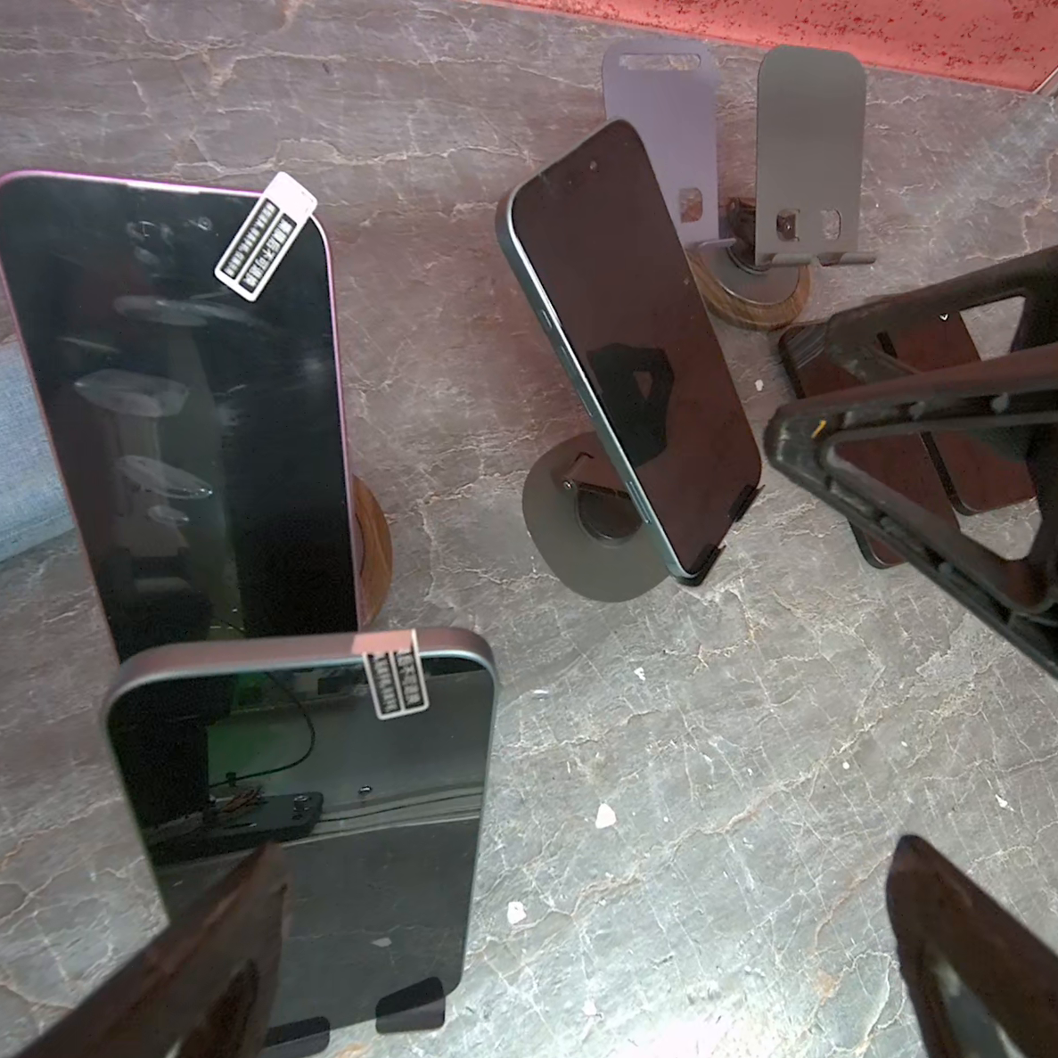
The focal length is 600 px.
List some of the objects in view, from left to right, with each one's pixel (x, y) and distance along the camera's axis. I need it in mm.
- phone stand: [373, 545], 257 mm
- phone stand: [583, 521], 296 mm
- black smartphone: [591, 240], 194 mm
- phone stand: [667, 89], 273 mm
- phone stand: [804, 211], 327 mm

